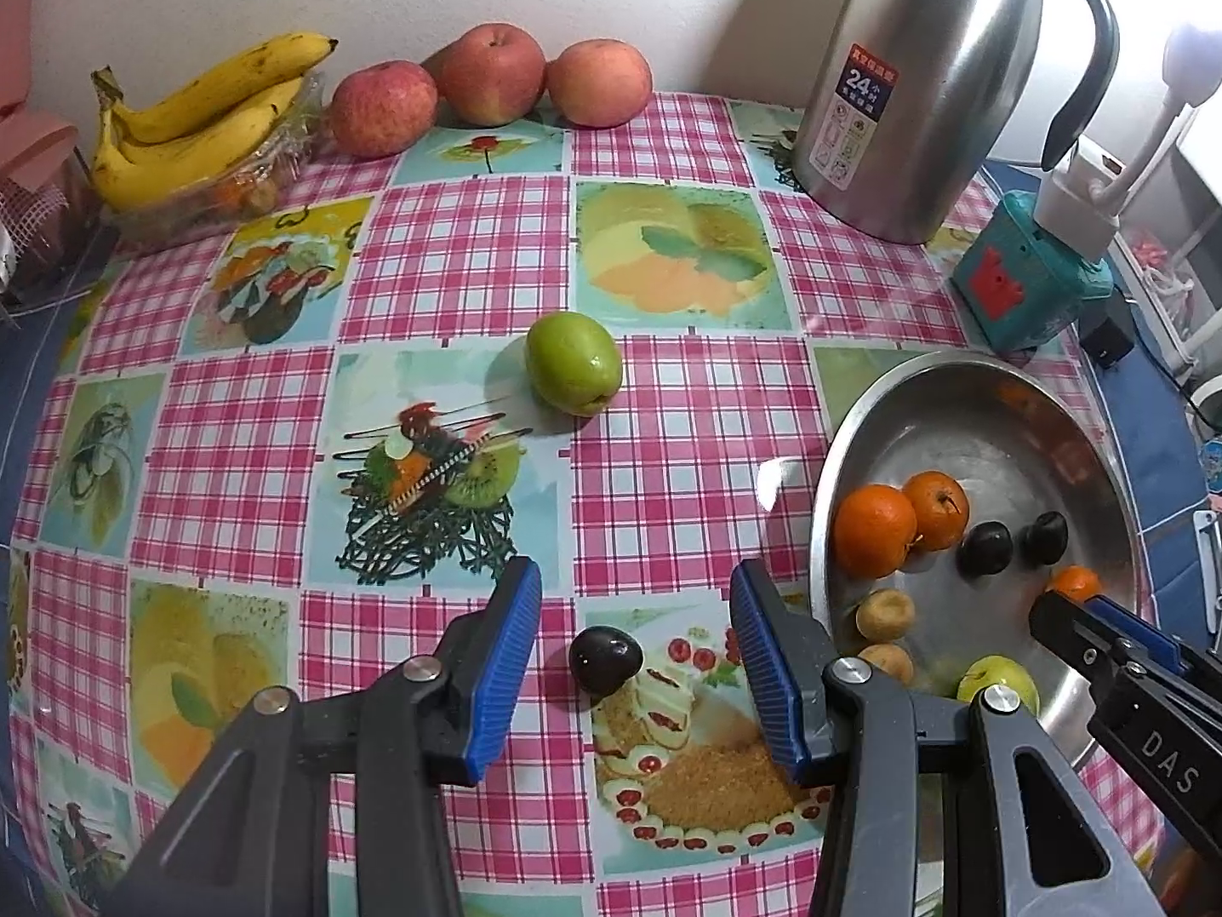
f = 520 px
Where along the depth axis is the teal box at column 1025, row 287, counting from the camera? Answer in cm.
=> 23.6 centimeters
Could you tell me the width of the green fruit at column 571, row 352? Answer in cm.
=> 4.6 centimeters
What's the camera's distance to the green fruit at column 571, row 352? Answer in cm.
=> 20.9 centimeters
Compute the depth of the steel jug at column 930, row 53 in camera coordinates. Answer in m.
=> 0.193 meters
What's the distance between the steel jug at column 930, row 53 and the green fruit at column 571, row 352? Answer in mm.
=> 257 millimeters
